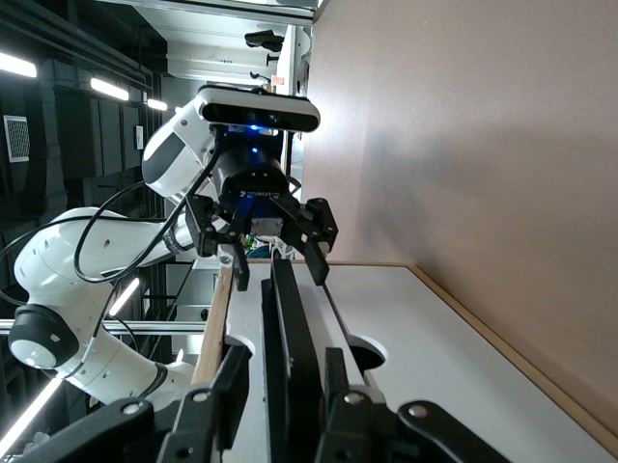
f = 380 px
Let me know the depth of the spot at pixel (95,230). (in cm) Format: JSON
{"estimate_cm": 50.3}
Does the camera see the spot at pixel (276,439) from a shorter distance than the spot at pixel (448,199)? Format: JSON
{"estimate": true}
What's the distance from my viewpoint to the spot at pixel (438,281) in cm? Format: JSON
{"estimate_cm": 35.5}
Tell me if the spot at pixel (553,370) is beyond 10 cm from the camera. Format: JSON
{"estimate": true}
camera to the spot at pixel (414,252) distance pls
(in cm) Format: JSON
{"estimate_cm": 40.9}
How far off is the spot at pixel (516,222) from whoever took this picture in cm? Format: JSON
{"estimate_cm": 25.4}
